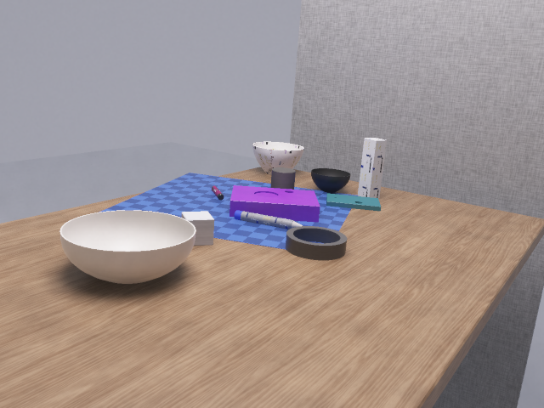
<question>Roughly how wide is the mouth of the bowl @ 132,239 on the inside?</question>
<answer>About 6.7in.</answer>
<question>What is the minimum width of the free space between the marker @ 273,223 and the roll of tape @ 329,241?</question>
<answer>About 1.5in.</answer>
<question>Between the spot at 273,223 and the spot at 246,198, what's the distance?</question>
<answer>About 3.7in.</answer>
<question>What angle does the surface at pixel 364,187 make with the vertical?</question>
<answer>About 0°.</answer>
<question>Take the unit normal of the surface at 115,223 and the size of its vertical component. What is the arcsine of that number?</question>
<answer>About 13°.</answer>
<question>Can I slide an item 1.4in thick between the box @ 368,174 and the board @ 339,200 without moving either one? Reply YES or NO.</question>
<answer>NO.</answer>
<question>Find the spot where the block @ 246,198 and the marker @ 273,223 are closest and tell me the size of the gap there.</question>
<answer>About 0.3in.</answer>
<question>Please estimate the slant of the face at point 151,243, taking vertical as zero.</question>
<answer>About 48°.</answer>
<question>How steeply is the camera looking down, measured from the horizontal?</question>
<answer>About 15°.</answer>
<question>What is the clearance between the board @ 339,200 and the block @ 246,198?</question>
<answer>About 1.1in.</answer>
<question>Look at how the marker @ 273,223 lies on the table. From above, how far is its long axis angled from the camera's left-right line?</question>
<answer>About 21°.</answer>
